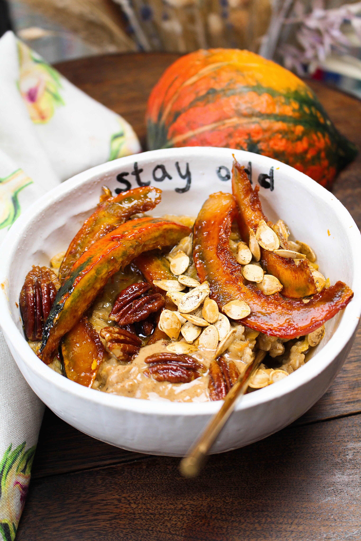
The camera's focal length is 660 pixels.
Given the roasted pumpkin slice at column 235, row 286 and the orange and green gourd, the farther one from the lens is the orange and green gourd.
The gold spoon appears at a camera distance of 24.4cm.
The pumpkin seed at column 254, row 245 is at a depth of 31.0cm.
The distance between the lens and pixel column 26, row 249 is 31.8cm.
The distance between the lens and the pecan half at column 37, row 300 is 30.4cm.
